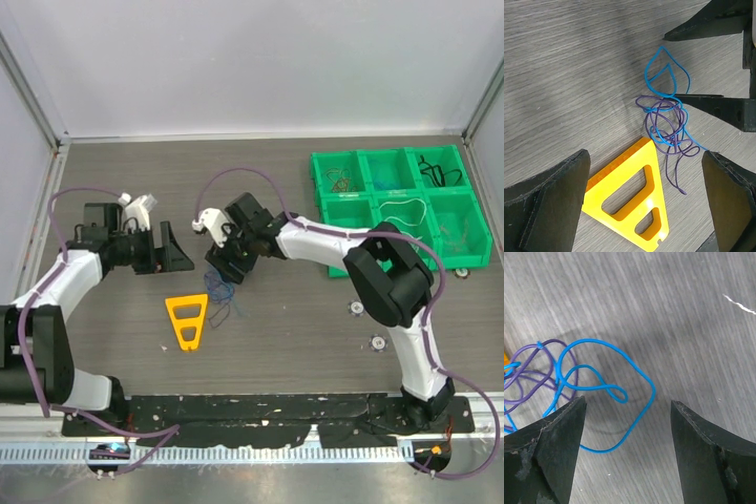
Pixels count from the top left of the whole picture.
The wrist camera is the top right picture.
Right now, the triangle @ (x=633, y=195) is 12 cm from the gripper tips.
